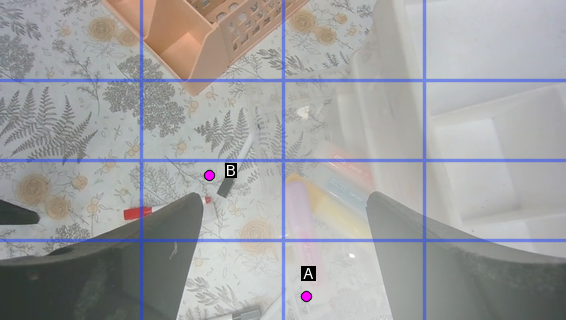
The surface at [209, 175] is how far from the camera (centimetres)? 37.6
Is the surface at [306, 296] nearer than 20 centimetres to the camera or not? no
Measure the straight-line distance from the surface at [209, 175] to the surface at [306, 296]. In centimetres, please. 19.3
